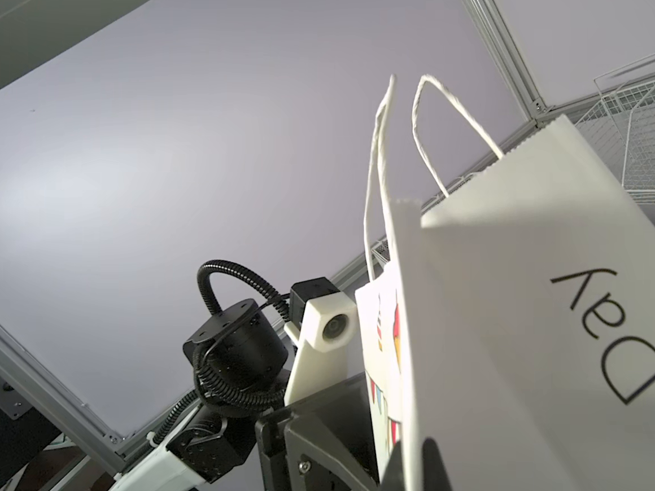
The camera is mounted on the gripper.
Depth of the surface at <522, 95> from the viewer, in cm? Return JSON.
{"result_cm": 73.1}
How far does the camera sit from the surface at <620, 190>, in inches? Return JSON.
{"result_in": 4.5}
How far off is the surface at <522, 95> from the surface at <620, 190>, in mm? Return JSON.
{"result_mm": 744}
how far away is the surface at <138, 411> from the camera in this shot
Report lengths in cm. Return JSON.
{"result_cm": 78.0}
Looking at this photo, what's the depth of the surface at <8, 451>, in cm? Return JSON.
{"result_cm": 82.0}
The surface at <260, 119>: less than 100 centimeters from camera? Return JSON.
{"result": true}
